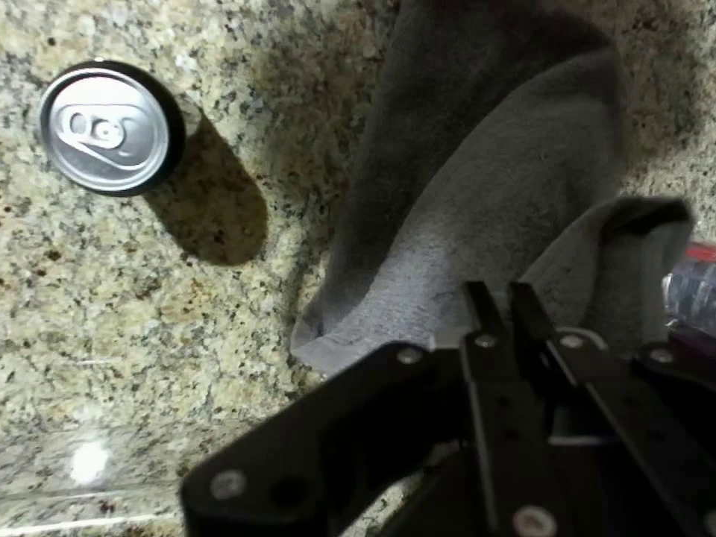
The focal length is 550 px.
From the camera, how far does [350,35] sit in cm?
38.1

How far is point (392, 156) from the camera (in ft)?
1.272

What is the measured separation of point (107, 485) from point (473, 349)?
318 mm

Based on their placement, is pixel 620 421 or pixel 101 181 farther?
pixel 101 181

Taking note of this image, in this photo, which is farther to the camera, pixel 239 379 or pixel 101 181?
pixel 239 379

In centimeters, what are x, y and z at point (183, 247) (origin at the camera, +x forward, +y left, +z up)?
(40.1, 12.3, 1.5)

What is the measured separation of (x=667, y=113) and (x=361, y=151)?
10.21 inches

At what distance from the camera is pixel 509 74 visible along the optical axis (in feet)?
1.255

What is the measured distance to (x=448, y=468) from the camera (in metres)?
0.090

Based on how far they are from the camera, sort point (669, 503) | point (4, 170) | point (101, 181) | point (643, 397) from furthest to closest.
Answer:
point (4, 170), point (101, 181), point (643, 397), point (669, 503)

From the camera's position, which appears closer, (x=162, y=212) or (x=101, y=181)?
(x=101, y=181)

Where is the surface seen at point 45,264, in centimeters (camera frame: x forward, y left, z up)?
(38.8, 21.0, 0.3)

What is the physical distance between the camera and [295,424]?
9.9 centimetres

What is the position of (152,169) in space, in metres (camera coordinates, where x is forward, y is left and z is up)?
(0.269, 0.097, 0.047)

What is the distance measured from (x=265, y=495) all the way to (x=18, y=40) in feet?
1.222

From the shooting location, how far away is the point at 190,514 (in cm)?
8.0

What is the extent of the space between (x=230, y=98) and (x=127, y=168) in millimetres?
134

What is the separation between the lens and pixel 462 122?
386 millimetres

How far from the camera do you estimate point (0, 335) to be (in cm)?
39.5

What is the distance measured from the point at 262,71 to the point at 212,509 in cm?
34.5

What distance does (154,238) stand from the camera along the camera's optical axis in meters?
0.395

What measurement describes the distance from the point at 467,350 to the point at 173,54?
12.79 inches

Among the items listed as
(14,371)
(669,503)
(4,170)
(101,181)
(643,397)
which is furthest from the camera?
(14,371)
